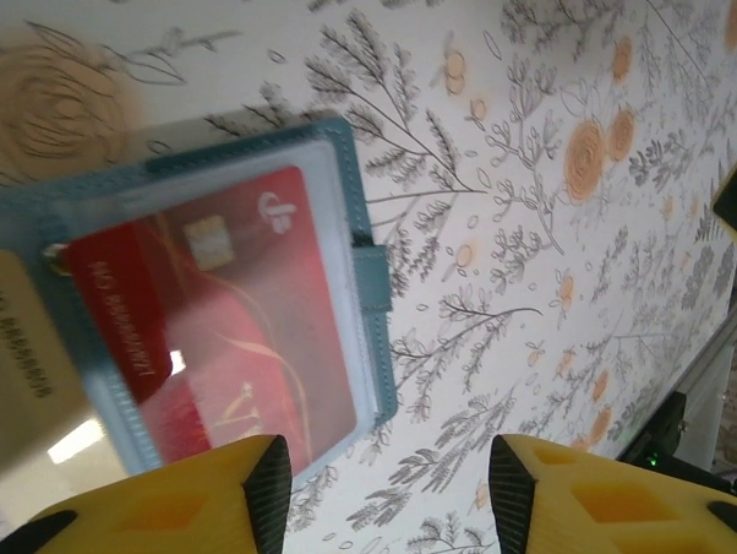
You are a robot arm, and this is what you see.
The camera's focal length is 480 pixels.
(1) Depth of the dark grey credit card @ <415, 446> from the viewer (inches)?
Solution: I don't see any dark grey credit card in this image.
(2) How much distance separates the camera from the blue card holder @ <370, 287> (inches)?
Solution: Looking through the camera, the blue card holder @ <370, 287> is about 5.6 inches away.
